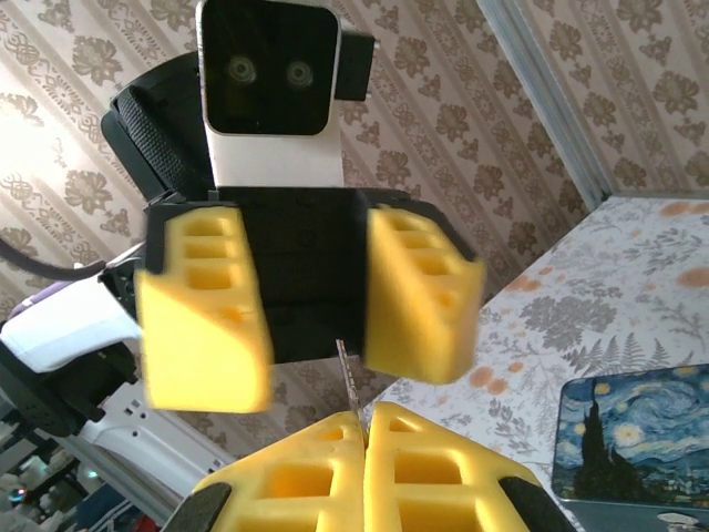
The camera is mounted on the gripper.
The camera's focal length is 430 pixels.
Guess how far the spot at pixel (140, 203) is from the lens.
~27.2 in.
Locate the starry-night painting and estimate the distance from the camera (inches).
(632, 438), 13.9 in
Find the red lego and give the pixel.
I don't see a red lego.
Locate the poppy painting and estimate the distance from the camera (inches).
I can't find the poppy painting in this picture.
